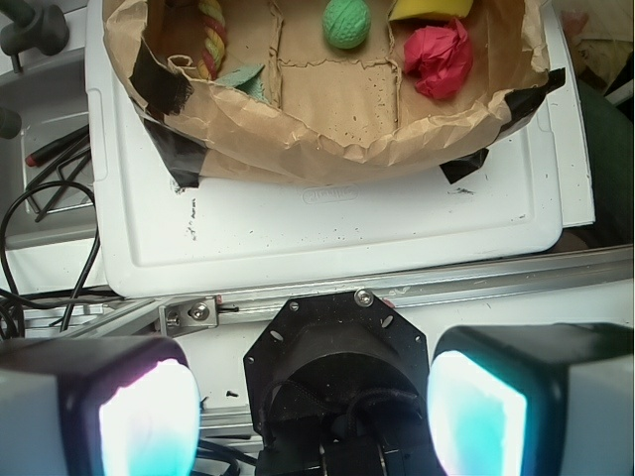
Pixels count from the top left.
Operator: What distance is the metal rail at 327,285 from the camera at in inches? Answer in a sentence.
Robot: The camera is separated from the metal rail at 327,285 by 12.4 inches.
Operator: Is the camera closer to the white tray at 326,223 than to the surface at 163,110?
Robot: Nope.
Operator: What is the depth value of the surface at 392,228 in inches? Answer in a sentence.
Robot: From where the picture was taken, the surface at 392,228 is about 12.1 inches away.
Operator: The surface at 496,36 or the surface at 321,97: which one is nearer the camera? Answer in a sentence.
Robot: Of the surface at 496,36 and the surface at 321,97, the one in front from the camera's view is the surface at 496,36.
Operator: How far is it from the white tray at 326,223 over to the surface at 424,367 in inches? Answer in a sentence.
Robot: The 3D distance between the white tray at 326,223 and the surface at 424,367 comes to 6.3 inches.
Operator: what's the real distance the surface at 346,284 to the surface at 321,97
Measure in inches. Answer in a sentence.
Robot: A string stretched from the surface at 346,284 to the surface at 321,97 would measure 6.9 inches.
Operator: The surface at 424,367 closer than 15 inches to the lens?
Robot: Yep.
